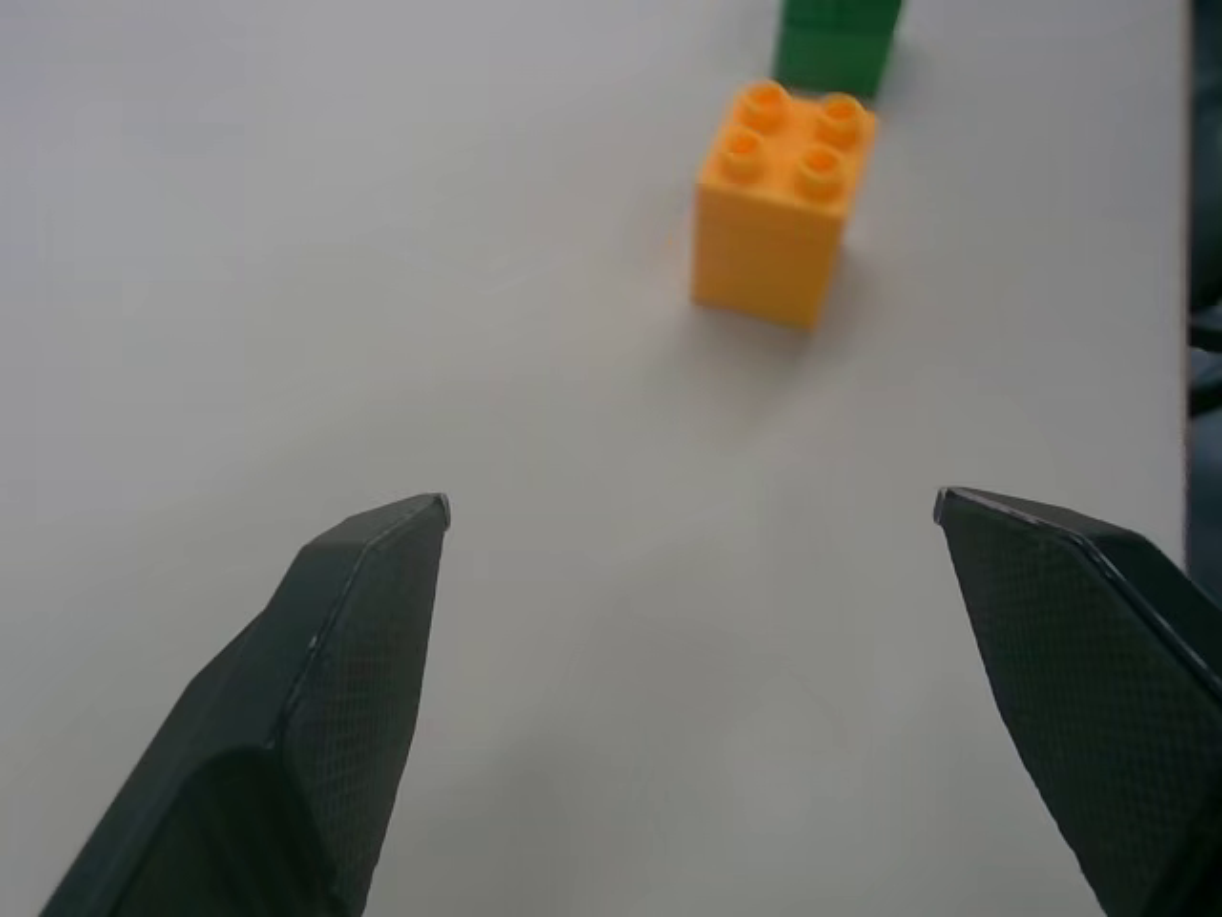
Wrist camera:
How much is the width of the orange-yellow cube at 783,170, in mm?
31 mm.
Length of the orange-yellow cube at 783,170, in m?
0.048 m.
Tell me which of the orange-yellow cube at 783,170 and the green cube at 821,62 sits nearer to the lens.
The orange-yellow cube.
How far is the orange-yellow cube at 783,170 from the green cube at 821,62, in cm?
7.7 cm.
